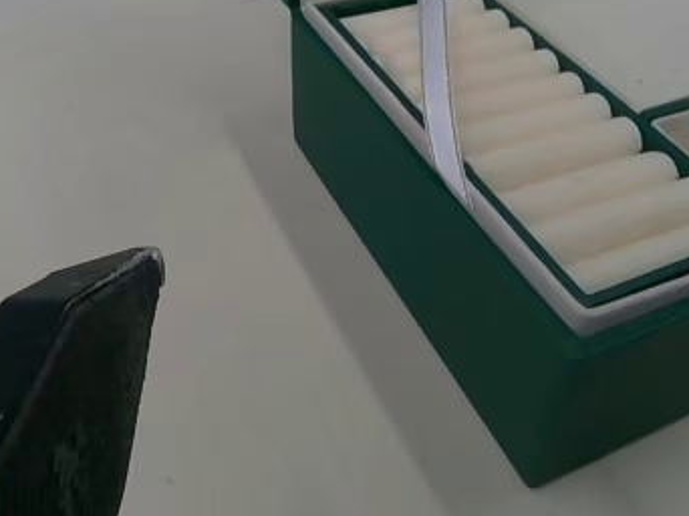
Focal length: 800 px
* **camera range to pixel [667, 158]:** 9.2 in.
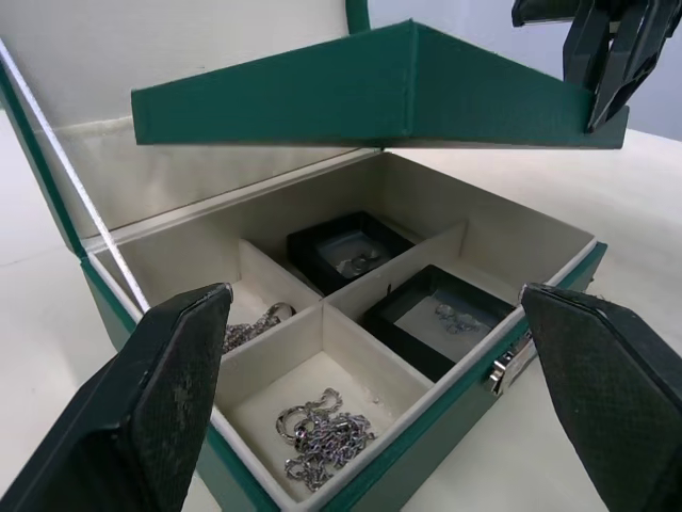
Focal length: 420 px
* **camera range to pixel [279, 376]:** 8.5 in.
